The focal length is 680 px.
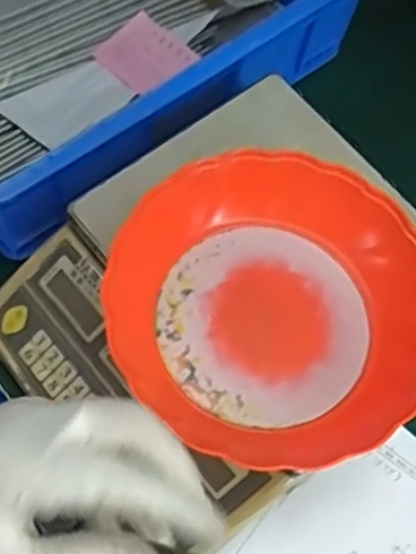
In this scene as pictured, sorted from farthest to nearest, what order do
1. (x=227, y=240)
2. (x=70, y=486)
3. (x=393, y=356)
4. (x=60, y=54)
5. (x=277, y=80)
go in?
(x=60, y=54) → (x=277, y=80) → (x=227, y=240) → (x=393, y=356) → (x=70, y=486)

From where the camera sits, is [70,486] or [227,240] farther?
[227,240]

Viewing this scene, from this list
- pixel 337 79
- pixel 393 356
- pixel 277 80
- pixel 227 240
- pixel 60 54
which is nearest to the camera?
pixel 393 356

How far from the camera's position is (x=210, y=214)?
47.7cm

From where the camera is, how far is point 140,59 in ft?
2.12

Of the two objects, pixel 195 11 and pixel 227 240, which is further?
pixel 195 11

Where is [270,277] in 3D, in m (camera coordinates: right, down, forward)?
(0.043, 0.002, 0.481)

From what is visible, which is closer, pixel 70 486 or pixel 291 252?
pixel 70 486

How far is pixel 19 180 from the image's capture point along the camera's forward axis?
50.7 cm

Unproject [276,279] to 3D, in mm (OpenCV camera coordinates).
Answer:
(47, 3, 480)

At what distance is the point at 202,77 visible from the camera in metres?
0.56

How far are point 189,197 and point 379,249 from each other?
0.13 metres

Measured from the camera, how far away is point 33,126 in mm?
611

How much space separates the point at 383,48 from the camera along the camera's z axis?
2.301ft

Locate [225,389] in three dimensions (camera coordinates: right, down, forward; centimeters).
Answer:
(1.1, 7.5, 44.6)

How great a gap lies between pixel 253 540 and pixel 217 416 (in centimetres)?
14.0

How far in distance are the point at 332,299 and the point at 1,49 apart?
1.220ft

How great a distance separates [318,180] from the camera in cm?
46.5

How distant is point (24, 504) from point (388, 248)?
1.022 ft

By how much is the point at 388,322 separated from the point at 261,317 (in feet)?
0.27

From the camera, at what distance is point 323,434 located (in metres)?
0.42

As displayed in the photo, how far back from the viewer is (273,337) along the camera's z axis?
46.2 cm

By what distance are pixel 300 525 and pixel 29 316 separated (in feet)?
0.87
